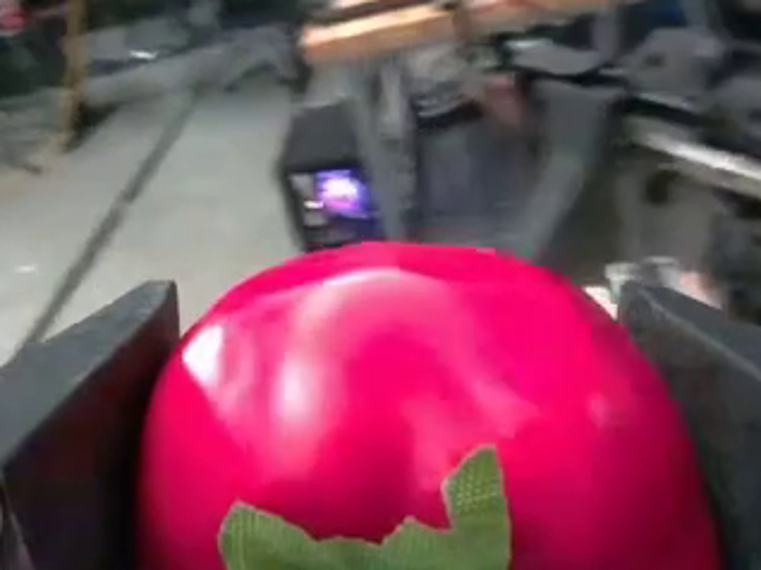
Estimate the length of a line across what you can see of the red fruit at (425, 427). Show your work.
Actual span ≈ 5.5 cm
Opposite edges: (147, 427), (683, 427)
Span in pixels = 683 - 147 = 536 px
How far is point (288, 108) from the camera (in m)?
3.883
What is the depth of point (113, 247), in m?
3.005
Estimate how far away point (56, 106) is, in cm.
435.0
